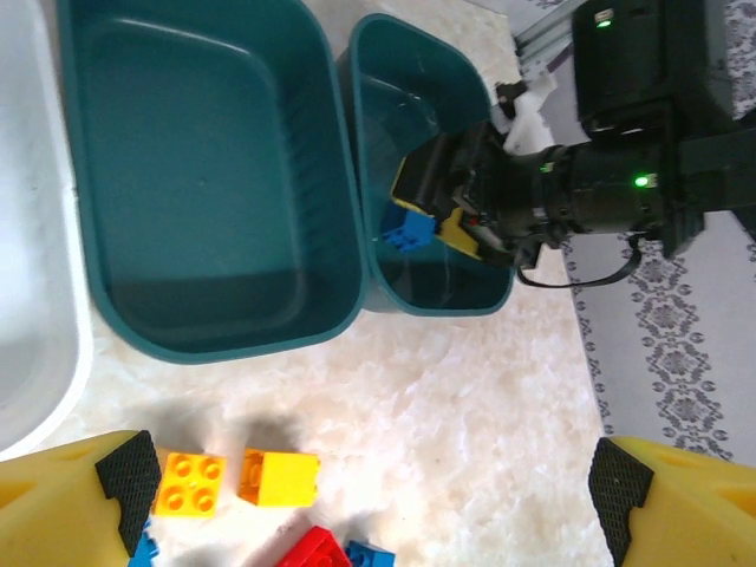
- Consider two statements: the orange-yellow brick @ (x=190, y=484) is to the right of the blue brick @ (x=408, y=229), and the orange-yellow brick @ (x=190, y=484) is to the left of the blue brick @ (x=408, y=229). Which statement holds, the first claim or the second claim?
1) the first claim 2) the second claim
- 2
- Panning a tight window horizontally from the orange-yellow brick @ (x=190, y=484) toward the red lego @ (x=315, y=549): is that a pan to the right or left?
1) left 2) right
- 2
- If you convert top-origin pixel y to y-up coordinates using y' = height - y, which has the smaller y', the blue brick @ (x=408, y=229) or the red lego @ (x=315, y=549)?
1) the red lego 2) the blue brick
- 1
- If a photographer sorted just the orange-yellow brick @ (x=190, y=484) and the blue brick @ (x=408, y=229) into near and far layers, would the blue brick @ (x=408, y=229) go in the foreground or the background?
1) the foreground 2) the background
- 2
- If the camera's view of one object were obstructed by the other after lining them up, which would be doing the obstructing, the orange-yellow brick @ (x=190, y=484) or the blue brick @ (x=408, y=229)?
1) the blue brick 2) the orange-yellow brick
- 2
